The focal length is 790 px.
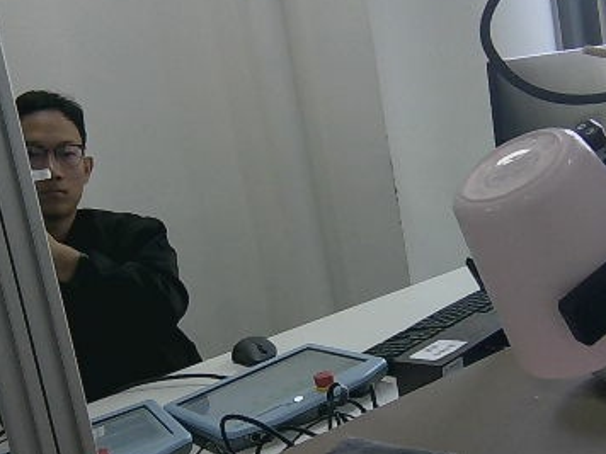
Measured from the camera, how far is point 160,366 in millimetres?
1519

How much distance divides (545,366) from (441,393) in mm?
542

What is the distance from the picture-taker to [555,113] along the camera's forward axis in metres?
1.108

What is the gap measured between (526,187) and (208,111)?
2.676 metres

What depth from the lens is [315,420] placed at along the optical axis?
1.098 metres

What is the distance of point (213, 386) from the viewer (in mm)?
1245

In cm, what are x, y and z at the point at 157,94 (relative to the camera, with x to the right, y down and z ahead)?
(-51.3, -46.8, 280.3)

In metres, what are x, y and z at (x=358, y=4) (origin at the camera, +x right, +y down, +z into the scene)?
(0.171, -0.691, 2.480)

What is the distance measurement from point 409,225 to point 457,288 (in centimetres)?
87.0

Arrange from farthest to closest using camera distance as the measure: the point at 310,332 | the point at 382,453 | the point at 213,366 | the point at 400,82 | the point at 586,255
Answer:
the point at 400,82 → the point at 310,332 → the point at 213,366 → the point at 382,453 → the point at 586,255

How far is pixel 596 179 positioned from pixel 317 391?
86.6cm

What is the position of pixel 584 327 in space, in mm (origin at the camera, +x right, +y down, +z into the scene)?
(110, 39, 308)

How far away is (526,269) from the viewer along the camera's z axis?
314mm

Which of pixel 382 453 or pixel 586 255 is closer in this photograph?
pixel 586 255

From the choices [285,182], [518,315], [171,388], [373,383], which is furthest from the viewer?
[285,182]

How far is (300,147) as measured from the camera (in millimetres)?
2776

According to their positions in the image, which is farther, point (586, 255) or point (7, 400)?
point (7, 400)

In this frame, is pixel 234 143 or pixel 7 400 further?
pixel 234 143

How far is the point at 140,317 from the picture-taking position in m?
1.469

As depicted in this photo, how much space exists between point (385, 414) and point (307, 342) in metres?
0.677

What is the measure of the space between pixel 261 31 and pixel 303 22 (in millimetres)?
149

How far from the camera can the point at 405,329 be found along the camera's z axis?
1.463m

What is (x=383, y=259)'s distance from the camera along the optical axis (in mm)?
2615
